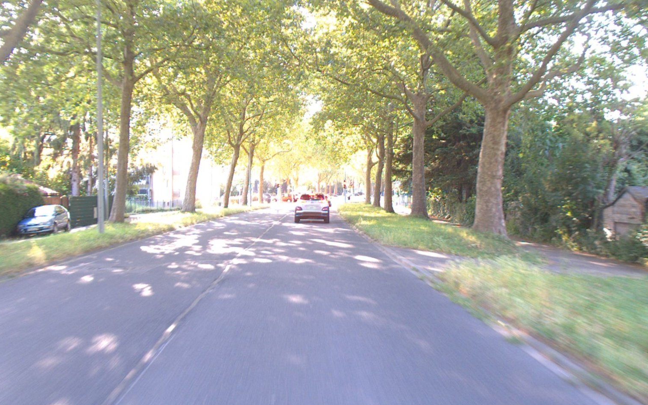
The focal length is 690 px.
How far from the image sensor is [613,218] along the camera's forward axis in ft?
84.3

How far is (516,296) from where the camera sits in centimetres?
891

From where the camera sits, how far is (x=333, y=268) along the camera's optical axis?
14.7 meters

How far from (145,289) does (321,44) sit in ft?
81.1

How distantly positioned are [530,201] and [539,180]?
42.0 inches

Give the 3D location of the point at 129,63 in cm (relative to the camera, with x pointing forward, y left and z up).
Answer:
(2786, 795, 542)

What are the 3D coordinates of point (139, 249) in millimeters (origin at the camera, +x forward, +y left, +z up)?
(19850, 5341, -1293)

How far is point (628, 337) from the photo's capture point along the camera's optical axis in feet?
21.9

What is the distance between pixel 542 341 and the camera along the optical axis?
7.30m

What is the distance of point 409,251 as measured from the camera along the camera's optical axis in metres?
19.7

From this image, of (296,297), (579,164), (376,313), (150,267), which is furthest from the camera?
(579,164)

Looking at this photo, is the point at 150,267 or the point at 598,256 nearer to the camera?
the point at 150,267

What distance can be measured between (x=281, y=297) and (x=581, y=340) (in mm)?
4786

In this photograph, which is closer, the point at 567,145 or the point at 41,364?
the point at 41,364

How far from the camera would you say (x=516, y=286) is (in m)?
9.40

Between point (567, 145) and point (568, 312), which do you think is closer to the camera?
point (568, 312)

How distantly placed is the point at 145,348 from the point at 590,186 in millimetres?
24138

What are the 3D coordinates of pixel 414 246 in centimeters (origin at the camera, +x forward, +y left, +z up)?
(2006, -261, -122)

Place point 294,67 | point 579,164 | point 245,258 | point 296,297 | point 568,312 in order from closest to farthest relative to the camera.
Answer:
point 568,312 → point 296,297 → point 245,258 → point 579,164 → point 294,67

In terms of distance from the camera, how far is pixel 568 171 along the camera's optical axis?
96.2 ft

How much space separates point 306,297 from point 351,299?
0.69 m

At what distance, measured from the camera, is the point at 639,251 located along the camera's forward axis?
22175 millimetres

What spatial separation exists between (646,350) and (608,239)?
20.5 meters
